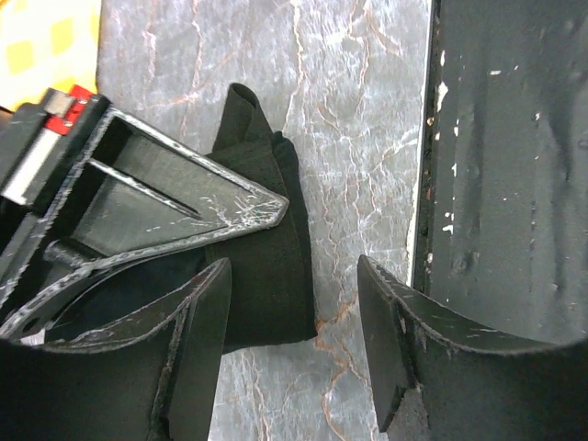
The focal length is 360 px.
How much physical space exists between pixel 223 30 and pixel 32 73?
0.611ft

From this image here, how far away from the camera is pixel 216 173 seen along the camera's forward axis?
0.153m

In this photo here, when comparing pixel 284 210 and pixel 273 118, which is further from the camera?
pixel 273 118

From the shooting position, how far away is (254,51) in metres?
0.206

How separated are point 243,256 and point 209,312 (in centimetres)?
5.4

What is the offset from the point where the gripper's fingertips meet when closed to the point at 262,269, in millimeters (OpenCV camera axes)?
(-15, 3, 12)

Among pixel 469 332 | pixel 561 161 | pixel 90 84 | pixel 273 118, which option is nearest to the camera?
pixel 469 332

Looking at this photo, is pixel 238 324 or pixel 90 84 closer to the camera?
pixel 238 324

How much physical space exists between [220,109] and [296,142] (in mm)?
57

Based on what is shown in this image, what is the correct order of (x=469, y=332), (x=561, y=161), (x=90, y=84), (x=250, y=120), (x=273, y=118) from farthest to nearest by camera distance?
(x=90, y=84) → (x=273, y=118) → (x=250, y=120) → (x=561, y=161) → (x=469, y=332)

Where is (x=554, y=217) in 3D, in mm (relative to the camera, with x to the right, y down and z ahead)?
(97, -2, 136)

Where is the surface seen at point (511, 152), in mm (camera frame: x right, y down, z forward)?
(86, -28, 145)

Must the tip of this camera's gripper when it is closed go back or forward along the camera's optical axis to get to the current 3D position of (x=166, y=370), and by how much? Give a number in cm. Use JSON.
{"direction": "back", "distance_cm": 7.3}

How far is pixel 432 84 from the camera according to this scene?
16.2cm

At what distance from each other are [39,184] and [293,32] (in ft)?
0.475

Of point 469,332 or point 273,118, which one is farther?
point 273,118

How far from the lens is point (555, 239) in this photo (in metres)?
0.135

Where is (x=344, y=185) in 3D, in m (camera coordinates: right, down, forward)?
(0.022, -0.018, 0.175)

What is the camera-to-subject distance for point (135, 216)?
0.490ft

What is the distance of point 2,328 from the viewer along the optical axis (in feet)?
0.428

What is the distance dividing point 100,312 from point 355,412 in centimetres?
14.3

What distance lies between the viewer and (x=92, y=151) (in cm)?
13.8

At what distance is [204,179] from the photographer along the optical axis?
154 mm

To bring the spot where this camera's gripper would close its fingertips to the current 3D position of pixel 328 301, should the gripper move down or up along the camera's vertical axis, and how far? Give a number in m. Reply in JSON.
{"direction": "down", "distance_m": 0.019}

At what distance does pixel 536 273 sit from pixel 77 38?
33.4 centimetres

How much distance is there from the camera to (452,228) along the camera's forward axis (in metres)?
0.152

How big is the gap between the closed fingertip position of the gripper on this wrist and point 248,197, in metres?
0.036
